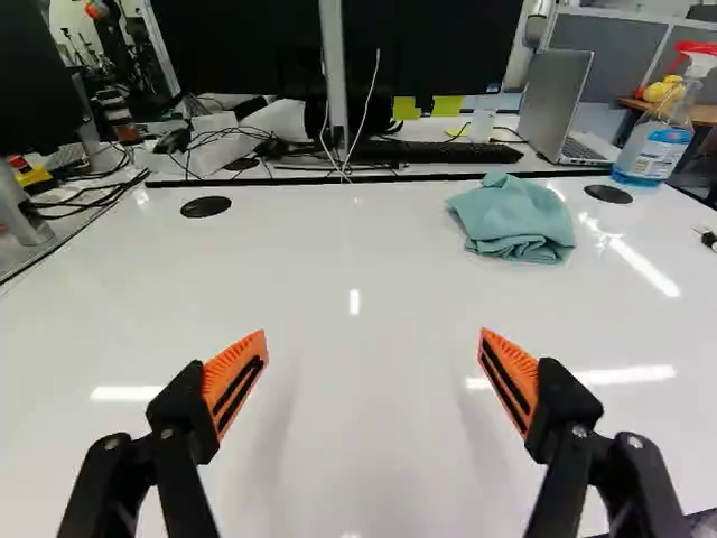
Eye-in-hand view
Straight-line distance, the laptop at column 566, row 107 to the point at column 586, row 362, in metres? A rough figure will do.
My estimate is 0.64 metres.
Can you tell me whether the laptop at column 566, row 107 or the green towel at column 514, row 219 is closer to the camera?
Should be the green towel.
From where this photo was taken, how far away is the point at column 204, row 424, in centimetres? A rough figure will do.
I'd estimate 12 centimetres.
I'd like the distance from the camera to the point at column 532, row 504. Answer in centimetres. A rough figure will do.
Looks like 18 centimetres.
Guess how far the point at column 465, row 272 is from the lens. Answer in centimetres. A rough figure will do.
About 37 centimetres from the camera.
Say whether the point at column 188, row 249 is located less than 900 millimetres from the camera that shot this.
Yes.
